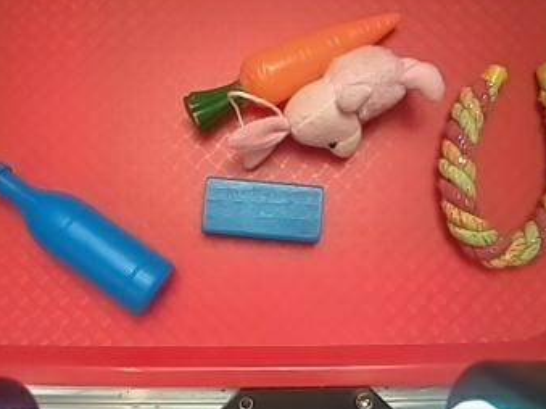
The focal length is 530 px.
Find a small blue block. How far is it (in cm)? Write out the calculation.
Location: (264, 208)
Opposite edges: (203, 206), (323, 216)
Size in the image = √((323 − 203)² + (216 − 206)²) = 120 px
Physical size ≈ 7.0 cm
Depth = focal length × physical size ÷ size in the image = 530 × 7.0 ÷ 120 = 30.9 cm
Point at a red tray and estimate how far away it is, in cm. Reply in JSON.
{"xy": [60, 21], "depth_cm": 33.2}
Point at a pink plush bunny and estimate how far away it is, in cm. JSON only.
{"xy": [342, 102], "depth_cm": 29.1}
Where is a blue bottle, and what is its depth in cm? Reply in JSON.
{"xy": [86, 245], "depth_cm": 29.7}
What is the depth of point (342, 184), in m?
0.32
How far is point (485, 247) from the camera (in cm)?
30.4
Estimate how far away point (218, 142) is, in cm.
32.4
